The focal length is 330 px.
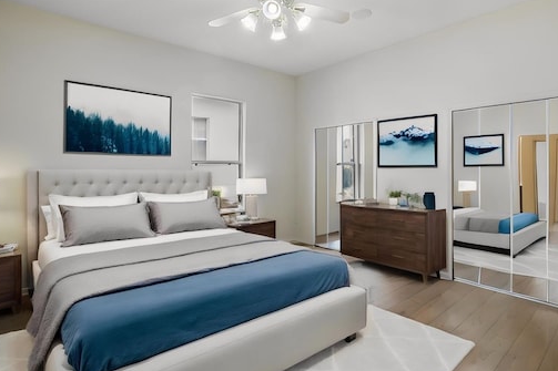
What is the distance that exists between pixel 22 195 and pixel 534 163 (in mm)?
5151

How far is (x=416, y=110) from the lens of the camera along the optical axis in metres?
4.00

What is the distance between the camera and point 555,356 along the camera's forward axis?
2174mm

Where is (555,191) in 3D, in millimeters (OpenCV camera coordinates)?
(2661, 52, 2954)

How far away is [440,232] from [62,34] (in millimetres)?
4748

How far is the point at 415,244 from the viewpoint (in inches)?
144

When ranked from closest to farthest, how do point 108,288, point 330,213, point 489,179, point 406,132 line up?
1. point 108,288
2. point 489,179
3. point 406,132
4. point 330,213

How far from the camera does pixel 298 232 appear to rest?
577 centimetres

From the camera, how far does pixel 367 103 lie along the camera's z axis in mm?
4578

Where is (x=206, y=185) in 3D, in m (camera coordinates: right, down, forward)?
(-0.97, -0.01, 4.53)

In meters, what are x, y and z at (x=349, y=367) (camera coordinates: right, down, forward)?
(0.47, 1.20, 2.17)

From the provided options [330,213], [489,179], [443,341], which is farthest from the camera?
[330,213]

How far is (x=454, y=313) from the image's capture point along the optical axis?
287 cm

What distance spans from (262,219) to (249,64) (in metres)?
2.42

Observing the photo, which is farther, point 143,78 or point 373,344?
point 143,78

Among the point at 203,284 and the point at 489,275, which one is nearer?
the point at 203,284

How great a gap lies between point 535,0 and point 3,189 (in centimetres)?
551

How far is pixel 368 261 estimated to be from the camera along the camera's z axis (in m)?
4.49

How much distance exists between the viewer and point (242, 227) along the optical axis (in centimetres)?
432

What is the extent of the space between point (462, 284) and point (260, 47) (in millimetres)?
3869

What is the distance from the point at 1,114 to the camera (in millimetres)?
3364

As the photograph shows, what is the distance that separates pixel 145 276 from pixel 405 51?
12.8 ft

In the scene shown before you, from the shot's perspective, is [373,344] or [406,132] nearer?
[373,344]
